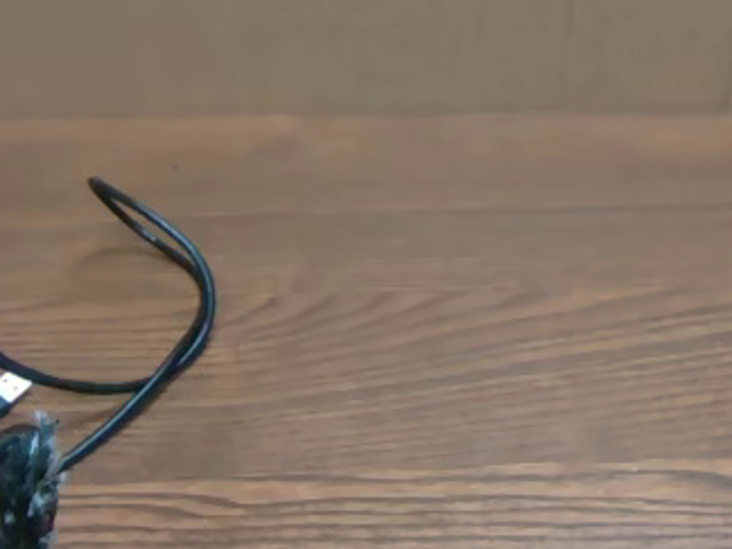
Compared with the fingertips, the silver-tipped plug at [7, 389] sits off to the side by 18.6 cm left.
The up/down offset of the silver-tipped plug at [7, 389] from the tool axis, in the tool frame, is 14.5 cm down.
